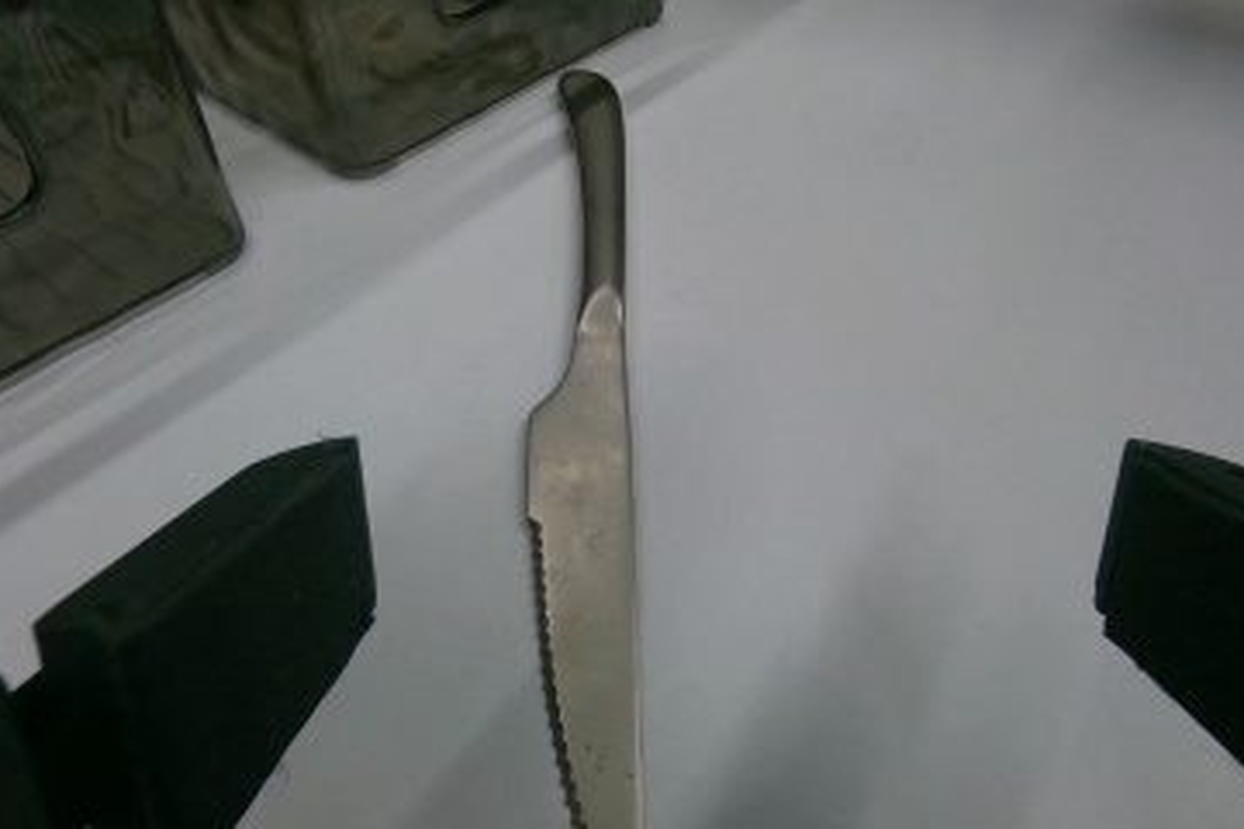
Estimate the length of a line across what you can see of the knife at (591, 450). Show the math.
Physical size ≈ 2.0 cm
Edges: (529, 452), (629, 450)
Size in pixels = sqrt((629 - 529)^2 + (452 - 450)^2) = 100 px
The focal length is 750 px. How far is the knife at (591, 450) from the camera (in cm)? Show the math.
Depth = focal length * physical size / size in pixels = 750 * 2.0 / 100 = 15.0 cm
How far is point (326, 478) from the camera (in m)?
0.08
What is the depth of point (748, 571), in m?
0.14
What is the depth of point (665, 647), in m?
0.13
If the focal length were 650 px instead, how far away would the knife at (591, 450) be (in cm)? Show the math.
Depth = focal length * physical size / size in pixels = 650 * 2.0 / 100 = 13.0 cm
